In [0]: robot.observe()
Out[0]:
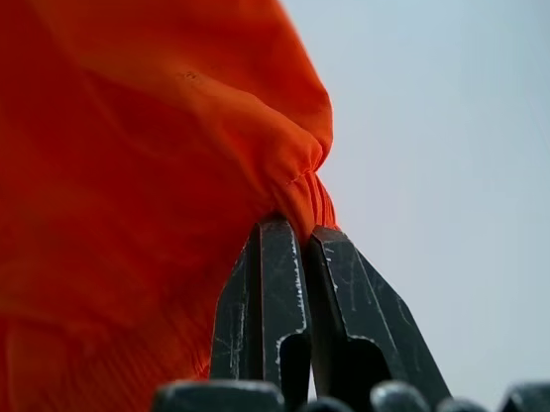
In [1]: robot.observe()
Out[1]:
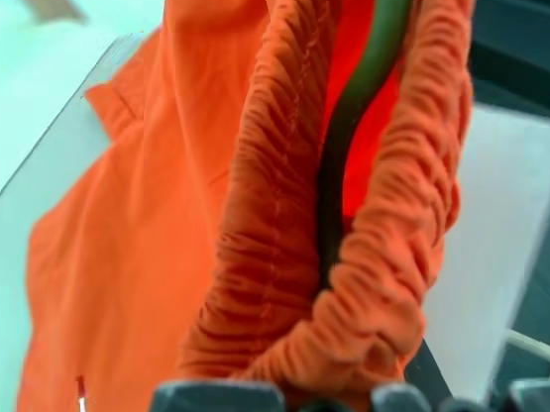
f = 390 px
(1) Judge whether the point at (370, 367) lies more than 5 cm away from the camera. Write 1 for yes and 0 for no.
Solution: 1
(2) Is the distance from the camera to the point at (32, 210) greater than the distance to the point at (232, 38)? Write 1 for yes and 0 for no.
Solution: 1
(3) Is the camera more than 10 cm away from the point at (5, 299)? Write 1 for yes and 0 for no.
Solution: 1
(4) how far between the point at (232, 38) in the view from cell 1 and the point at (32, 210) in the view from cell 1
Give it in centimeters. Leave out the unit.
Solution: 26.2
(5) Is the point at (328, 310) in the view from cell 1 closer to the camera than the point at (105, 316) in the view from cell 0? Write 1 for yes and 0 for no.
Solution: 1
